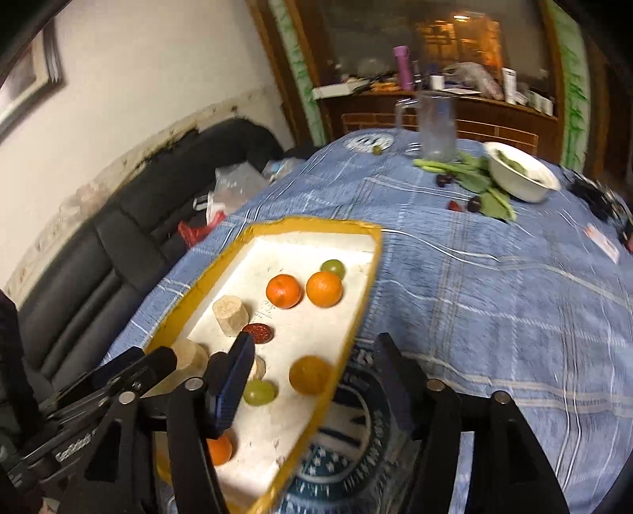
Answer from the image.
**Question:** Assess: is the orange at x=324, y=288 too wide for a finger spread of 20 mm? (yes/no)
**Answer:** yes

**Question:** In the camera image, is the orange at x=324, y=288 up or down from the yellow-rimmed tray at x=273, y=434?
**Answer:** up

